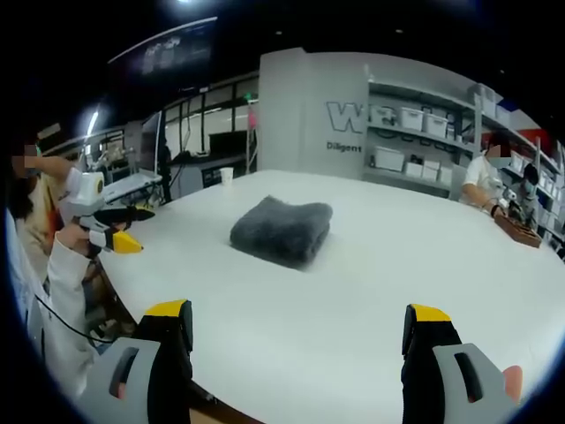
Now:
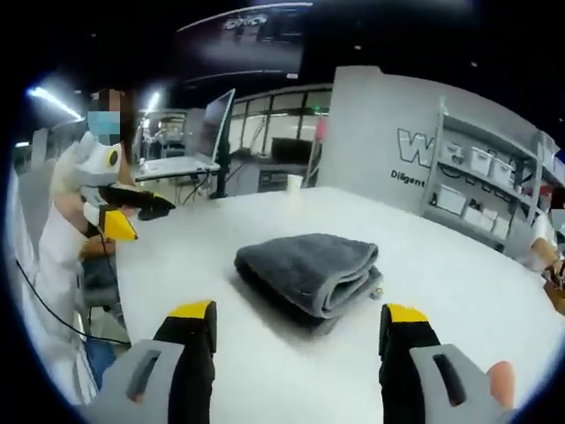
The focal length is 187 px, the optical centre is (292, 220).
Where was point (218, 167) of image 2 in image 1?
[161, 178]
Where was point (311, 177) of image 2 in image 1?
[251, 164]
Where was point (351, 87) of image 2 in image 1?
[277, 71]
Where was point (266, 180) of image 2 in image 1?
[208, 178]
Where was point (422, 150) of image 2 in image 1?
[353, 118]
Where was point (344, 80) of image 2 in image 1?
[269, 66]
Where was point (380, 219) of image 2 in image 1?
[304, 188]
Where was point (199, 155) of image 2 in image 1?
[143, 170]
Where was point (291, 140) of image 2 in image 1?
[227, 134]
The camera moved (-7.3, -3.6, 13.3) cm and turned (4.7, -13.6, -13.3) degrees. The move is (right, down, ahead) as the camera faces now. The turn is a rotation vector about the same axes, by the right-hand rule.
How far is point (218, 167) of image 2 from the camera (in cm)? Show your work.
Same point in image 1: (161, 178)
Lens distortion: too large to triangulate
Depth ≈ 52.2 cm
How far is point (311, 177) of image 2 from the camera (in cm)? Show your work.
Same point in image 1: (251, 164)
Lens distortion: small
Corrected for the turn = (251, 164) rotated by (-4.7, 13.6, 13.3) degrees = (308, 178)
Disparity in x = 308 - 311 = -3 px, too small to triangulate
Depth ≈ 294.6 cm
